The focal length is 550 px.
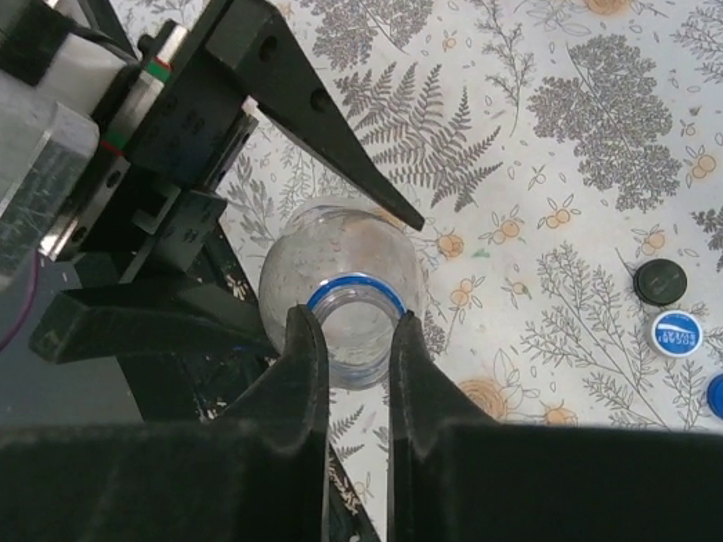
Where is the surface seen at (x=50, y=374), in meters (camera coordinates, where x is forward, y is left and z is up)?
(0.509, 0.290, -0.096)

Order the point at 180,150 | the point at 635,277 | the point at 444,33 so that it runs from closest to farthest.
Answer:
the point at 180,150 → the point at 635,277 → the point at 444,33

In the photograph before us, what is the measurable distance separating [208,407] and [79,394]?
13.6 cm

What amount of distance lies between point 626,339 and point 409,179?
0.622 feet

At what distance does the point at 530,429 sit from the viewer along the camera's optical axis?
0.034m

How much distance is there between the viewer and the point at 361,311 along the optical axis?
0.536 feet

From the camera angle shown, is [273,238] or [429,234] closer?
[429,234]

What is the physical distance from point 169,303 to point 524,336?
0.256m

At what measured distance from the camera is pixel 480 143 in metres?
0.401

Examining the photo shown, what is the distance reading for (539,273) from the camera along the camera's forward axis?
0.375m

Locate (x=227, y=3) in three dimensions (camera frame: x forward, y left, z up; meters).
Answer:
(0.151, 0.038, 0.075)

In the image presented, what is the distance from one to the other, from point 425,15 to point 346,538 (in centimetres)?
40.7

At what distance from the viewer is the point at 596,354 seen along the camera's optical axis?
14.01 inches

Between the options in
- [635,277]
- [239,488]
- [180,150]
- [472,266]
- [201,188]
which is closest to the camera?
[239,488]

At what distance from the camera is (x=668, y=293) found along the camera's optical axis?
13.22 inches

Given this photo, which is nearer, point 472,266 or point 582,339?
point 582,339

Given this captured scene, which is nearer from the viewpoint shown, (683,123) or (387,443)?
(387,443)

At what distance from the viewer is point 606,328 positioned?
0.356 metres

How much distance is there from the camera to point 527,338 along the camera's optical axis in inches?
14.64

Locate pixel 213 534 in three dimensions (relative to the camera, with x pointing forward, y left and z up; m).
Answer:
(0.032, 0.008, -0.015)

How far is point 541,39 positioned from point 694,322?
0.226 m

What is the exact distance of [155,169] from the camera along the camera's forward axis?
17.2 cm

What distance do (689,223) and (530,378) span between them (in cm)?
14.5
